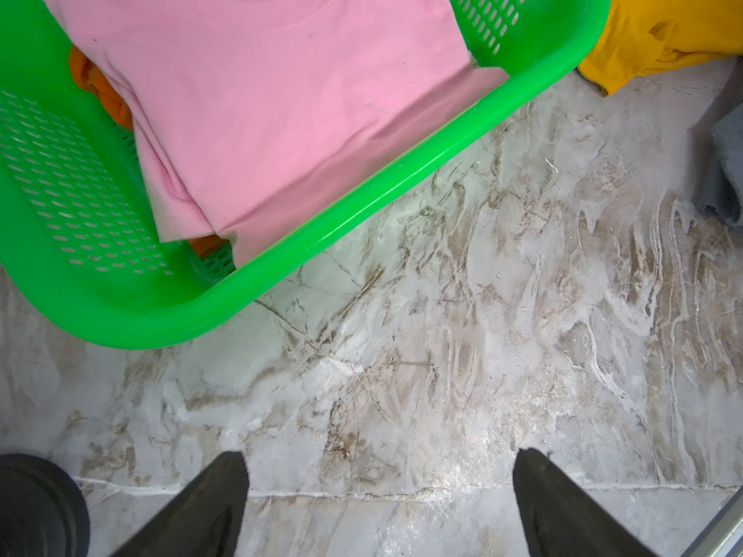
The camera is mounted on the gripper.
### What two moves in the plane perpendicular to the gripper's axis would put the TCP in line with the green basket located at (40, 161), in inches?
To line the gripper up with the green basket located at (40, 161) in its own frame, it should move 8.0 in left and 2.7 in up.

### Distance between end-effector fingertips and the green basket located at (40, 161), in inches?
The distance separating the green basket located at (40, 161) from the fingertips is 9.9 in.

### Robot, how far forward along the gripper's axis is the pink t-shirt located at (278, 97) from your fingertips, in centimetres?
In the gripper's forward direction, the gap from the tips to the pink t-shirt located at (278, 97) measures 19.5 cm.

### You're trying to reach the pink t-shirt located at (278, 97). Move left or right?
Relative to the gripper, the pink t-shirt located at (278, 97) is on the left.

